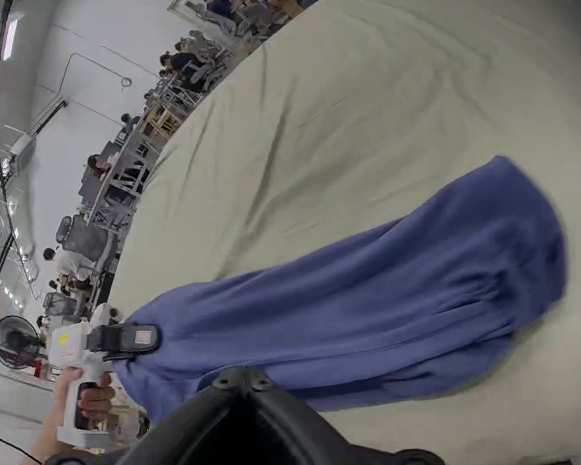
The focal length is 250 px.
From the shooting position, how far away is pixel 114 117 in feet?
21.845

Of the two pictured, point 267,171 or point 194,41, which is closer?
point 267,171

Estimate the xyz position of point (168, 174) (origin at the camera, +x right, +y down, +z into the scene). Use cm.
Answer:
(-53.2, -27.2, 100.2)

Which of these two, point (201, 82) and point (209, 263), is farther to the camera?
point (201, 82)

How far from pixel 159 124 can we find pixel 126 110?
365.4 centimetres

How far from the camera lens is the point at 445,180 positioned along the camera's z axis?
22.7 cm

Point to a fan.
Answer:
(15,341)

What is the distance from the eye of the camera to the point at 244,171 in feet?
1.669

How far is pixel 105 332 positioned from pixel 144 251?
612mm

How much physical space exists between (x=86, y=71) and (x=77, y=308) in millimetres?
7281

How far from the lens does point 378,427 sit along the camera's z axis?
162mm

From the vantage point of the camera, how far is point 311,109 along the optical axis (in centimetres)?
43.9

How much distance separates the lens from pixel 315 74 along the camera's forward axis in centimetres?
49.2

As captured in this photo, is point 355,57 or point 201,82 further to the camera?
point 201,82

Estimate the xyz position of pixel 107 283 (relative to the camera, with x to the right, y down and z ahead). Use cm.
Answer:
(-158.5, 41.9, 173.8)

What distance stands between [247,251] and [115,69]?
8.654 m

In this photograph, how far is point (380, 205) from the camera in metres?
0.267

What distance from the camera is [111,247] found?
242.0cm
